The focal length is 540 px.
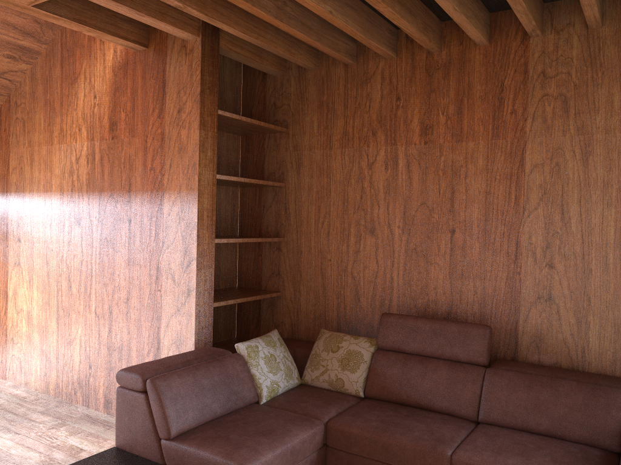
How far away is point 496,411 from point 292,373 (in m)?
1.12

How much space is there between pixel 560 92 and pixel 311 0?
4.51 feet

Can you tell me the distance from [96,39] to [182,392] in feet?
7.83

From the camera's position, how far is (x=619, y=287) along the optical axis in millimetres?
2664

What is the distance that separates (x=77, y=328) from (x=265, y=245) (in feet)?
4.51

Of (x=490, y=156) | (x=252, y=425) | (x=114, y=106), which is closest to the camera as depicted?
(x=252, y=425)

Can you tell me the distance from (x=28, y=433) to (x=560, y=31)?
3698 millimetres

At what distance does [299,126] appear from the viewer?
3.67m

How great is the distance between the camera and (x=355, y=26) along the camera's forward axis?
283 cm

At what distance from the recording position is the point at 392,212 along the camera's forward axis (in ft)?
10.9

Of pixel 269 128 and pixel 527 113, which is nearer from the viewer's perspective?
pixel 527 113

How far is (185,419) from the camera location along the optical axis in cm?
242

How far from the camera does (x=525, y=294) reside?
290cm

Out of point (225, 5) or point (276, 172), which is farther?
point (276, 172)

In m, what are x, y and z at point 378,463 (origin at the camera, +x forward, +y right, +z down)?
(2.50, 0.27, 1.06)

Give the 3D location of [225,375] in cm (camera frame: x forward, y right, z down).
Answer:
(272, -48, 71)

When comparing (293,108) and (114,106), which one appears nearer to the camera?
(114,106)

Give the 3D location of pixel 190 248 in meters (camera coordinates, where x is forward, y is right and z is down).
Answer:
(3.06, -0.73, 0.07)

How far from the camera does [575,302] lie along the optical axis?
277 centimetres

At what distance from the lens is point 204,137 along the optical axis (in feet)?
10.0

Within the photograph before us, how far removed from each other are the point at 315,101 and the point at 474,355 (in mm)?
1912

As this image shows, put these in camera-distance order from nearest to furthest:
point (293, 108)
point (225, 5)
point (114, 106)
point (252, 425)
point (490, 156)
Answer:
point (252, 425), point (225, 5), point (490, 156), point (114, 106), point (293, 108)

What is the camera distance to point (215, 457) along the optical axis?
221 centimetres
